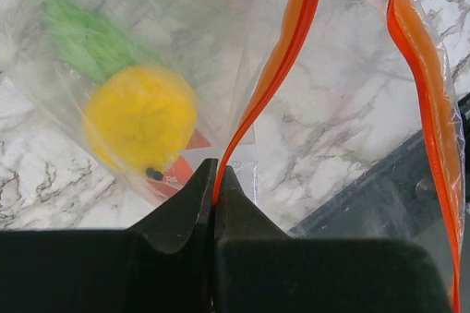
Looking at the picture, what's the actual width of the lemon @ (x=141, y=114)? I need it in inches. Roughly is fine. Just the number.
4
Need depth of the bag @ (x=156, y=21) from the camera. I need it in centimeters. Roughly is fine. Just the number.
29
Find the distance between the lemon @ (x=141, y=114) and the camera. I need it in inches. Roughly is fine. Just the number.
12
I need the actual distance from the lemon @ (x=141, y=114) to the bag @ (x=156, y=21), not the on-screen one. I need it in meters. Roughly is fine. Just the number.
0.08
